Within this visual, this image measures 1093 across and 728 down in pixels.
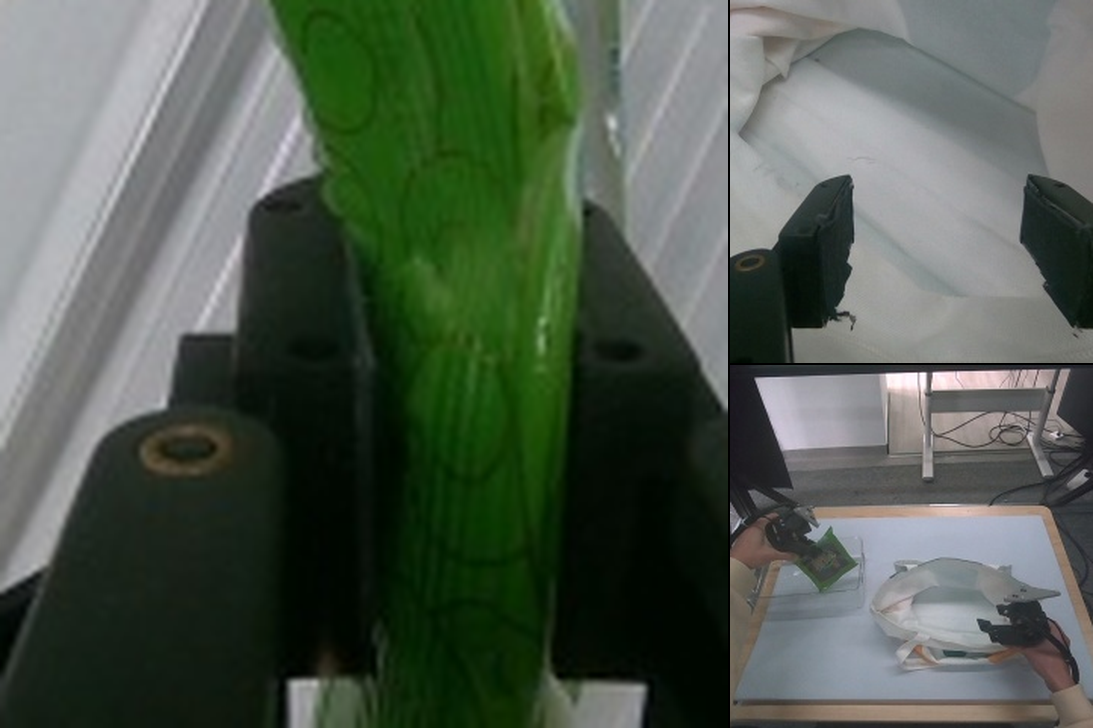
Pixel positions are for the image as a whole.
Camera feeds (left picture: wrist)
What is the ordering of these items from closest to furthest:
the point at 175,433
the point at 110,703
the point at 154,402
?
1. the point at 110,703
2. the point at 175,433
3. the point at 154,402

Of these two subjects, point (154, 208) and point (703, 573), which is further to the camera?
point (154, 208)

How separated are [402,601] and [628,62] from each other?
0.522 feet

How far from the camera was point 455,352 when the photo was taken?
8.5 centimetres

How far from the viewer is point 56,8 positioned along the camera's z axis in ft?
0.77

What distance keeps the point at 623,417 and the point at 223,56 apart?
166mm

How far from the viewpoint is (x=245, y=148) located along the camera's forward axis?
229mm

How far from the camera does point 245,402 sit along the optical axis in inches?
3.30

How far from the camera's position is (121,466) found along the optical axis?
0.08 m

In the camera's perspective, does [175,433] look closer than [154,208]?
Yes

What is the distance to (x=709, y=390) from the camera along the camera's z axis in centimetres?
8.9

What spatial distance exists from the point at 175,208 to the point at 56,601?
174 millimetres

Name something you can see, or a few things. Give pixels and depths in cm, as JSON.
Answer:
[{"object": "green packet", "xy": [439, 148], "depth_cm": 8.4}]

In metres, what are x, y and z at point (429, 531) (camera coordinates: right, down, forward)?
(0.005, 0.012, 0.087)

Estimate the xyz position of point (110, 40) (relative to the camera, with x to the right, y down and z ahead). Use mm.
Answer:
(-51, -66, 233)

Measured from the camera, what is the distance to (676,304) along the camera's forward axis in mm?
219

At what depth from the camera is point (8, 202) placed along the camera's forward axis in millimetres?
235
